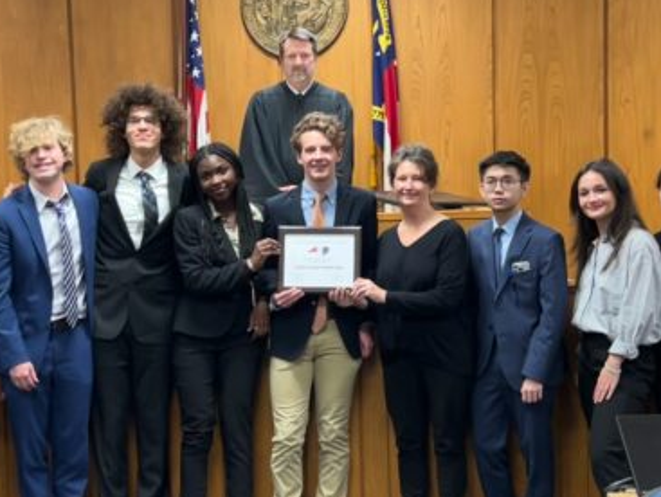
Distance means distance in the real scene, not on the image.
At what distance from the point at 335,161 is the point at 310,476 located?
1.25m

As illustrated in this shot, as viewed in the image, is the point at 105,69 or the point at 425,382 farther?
the point at 105,69

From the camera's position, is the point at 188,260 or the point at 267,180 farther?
the point at 267,180

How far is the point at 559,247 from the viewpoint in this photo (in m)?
4.47

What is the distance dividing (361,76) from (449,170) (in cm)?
71

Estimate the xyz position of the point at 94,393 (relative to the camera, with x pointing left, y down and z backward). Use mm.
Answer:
(911, 560, -4605)

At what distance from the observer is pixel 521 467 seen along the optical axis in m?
4.70

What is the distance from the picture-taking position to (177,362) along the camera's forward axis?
4569mm

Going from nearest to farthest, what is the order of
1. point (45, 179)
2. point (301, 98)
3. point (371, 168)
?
1. point (45, 179)
2. point (301, 98)
3. point (371, 168)

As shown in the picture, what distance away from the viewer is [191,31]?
6535 mm

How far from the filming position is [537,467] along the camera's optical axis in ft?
14.9

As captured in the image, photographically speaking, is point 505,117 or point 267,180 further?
point 505,117

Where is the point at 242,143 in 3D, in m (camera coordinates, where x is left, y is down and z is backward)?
(0.41, -0.49, -5.65)

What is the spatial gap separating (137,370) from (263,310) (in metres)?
0.53

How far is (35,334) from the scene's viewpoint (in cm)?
443

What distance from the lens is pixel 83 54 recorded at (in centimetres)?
668

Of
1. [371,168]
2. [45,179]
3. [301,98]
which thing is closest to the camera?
[45,179]

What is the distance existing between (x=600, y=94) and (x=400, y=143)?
112cm

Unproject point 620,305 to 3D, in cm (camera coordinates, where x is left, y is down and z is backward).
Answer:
(-102, 20, -423)

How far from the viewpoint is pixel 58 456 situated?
4.56 metres

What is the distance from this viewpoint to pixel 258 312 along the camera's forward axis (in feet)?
15.1

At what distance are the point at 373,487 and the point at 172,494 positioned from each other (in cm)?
80

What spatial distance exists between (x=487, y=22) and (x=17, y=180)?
9.07ft
